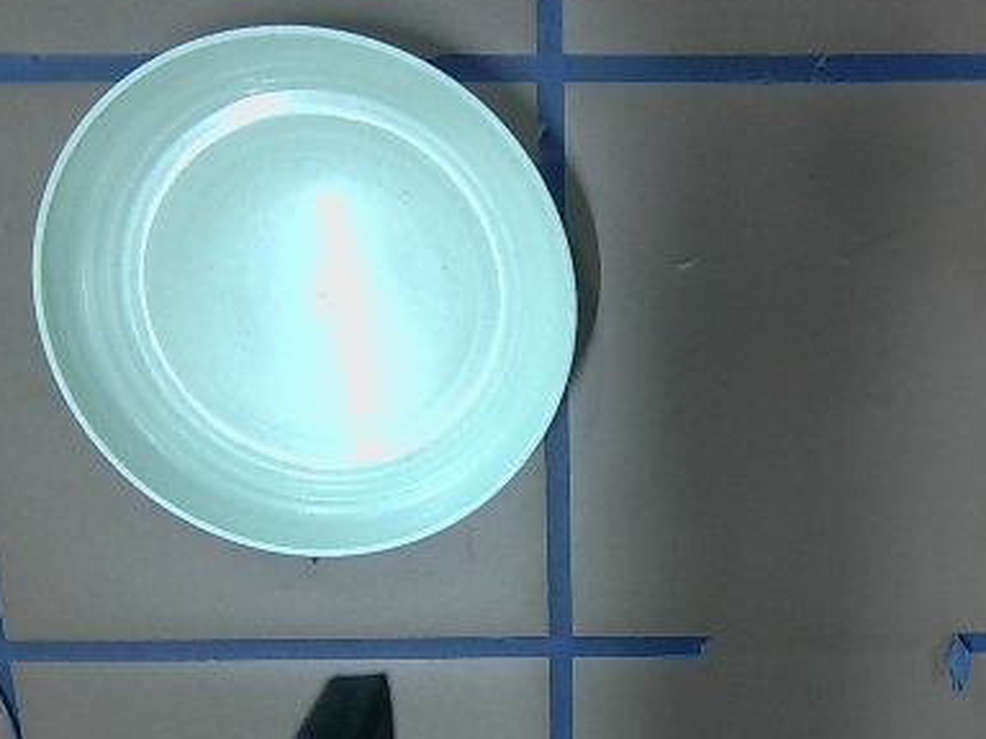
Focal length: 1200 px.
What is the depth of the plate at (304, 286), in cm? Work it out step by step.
True span ≈ 19.6 cm
Opposite edges: (34, 291), (573, 291)
Span in the image = 573 - 34 = 539 px
Distance from the camera = focal length · true span / span in the image = 1200 · 19.6 / 539 = 43.6 cm
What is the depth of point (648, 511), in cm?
49.4
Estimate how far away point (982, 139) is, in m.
0.452
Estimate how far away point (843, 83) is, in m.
0.446
